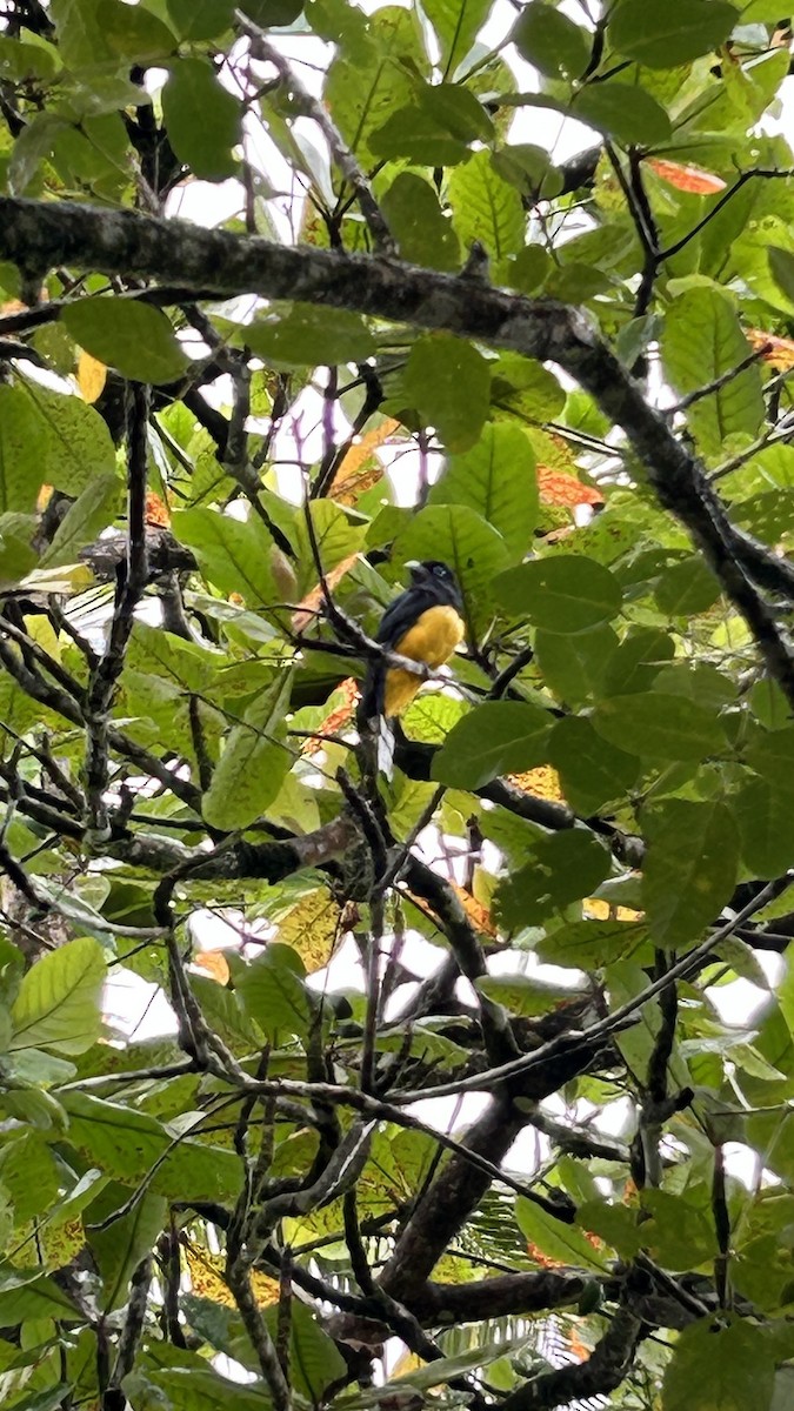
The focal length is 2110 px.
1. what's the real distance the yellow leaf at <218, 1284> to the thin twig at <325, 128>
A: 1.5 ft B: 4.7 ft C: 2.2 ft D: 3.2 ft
B: 4.7 ft
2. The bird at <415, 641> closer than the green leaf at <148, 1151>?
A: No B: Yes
A: No
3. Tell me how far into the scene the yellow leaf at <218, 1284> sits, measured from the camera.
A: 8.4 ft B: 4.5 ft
A: 8.4 ft
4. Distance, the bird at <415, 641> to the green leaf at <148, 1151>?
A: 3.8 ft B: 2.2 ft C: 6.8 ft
B: 2.2 ft
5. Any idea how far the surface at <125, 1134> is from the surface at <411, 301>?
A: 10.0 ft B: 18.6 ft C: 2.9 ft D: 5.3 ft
C: 2.9 ft
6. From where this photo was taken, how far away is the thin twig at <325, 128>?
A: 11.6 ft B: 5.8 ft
B: 5.8 ft
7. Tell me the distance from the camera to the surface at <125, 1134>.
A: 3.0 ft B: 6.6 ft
B: 6.6 ft
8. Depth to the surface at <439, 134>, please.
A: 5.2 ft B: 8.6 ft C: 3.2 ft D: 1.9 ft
A: 5.2 ft
